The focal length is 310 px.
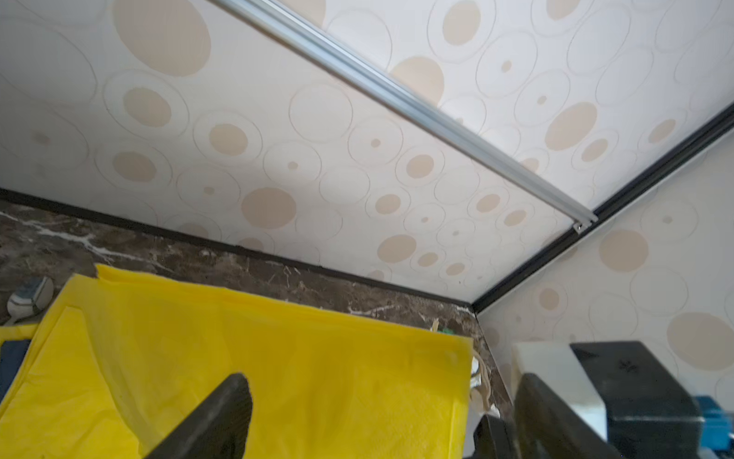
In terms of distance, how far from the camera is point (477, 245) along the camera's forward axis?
0.857 metres

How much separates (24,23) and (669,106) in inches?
41.37

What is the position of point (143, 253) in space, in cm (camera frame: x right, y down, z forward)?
(-37.8, 3.7, 54.8)

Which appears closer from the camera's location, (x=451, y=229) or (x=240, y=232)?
(x=240, y=232)

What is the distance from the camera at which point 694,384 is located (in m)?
0.615

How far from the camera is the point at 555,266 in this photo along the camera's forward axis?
897mm

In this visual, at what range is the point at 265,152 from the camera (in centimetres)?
55.0

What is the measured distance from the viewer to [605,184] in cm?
75.1

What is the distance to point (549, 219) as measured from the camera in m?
0.827

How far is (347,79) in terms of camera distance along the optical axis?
478mm

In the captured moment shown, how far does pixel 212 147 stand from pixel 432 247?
0.559m

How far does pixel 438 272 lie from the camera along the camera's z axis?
916 millimetres

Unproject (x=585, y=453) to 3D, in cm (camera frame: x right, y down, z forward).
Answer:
(4.6, 4.4, 6.5)

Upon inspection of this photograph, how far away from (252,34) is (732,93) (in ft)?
3.083

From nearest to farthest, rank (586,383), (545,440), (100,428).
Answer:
(545,440) → (586,383) → (100,428)

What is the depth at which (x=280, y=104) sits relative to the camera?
492 mm

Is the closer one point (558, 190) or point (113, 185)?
point (113, 185)

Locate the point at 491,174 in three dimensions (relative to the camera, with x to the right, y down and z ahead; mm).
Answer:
(279, -114, 675)

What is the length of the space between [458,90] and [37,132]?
2.087 feet

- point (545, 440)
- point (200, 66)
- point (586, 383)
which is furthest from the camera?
point (200, 66)

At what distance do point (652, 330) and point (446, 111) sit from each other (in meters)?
0.669

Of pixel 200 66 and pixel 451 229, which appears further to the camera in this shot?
pixel 451 229

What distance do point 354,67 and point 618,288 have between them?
0.806 metres
